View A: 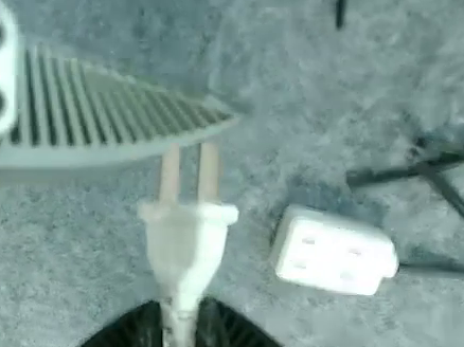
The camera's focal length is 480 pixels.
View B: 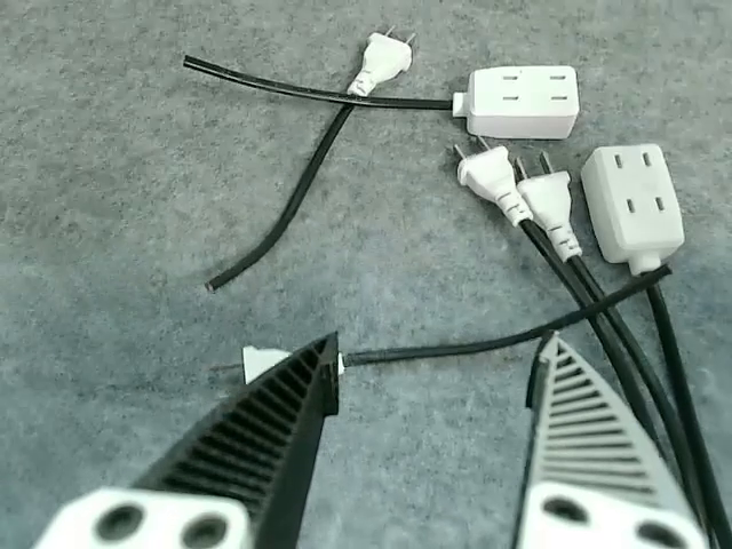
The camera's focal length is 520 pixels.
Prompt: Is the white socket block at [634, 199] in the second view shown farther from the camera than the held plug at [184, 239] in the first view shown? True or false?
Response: true

